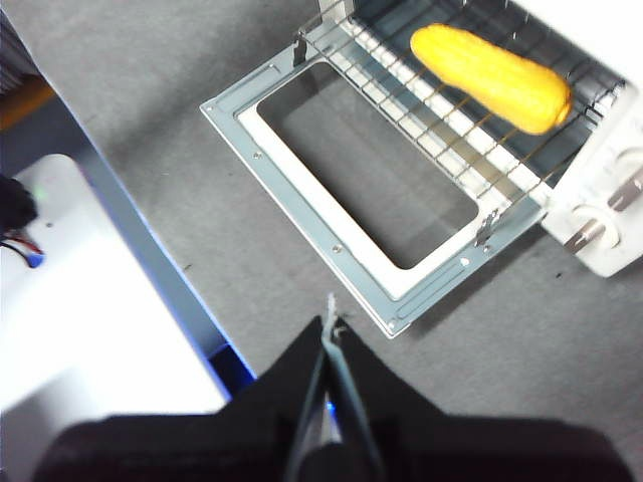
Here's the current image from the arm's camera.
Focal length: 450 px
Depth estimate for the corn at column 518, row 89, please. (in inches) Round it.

12 inches

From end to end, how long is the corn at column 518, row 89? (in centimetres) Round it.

13 centimetres

